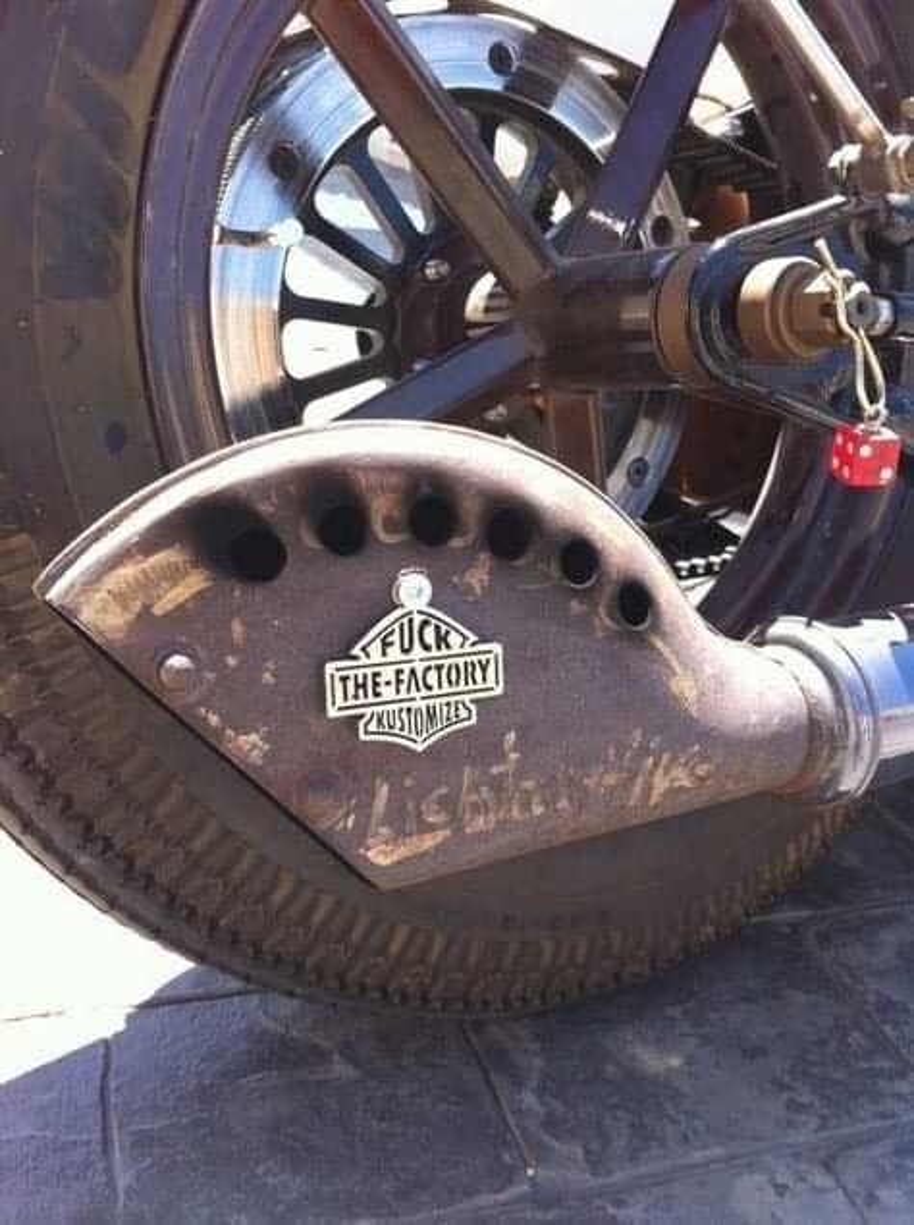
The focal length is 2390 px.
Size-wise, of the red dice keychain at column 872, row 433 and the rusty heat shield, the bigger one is the rusty heat shield.
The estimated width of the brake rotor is 0.313 metres.
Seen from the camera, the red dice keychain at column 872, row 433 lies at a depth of 1.129 metres.
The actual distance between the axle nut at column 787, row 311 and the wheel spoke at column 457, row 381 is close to 0.183 metres.
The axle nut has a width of 0.046 metres.
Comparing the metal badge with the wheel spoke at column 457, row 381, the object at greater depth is the wheel spoke.
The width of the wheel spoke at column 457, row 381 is 0.035 metres.
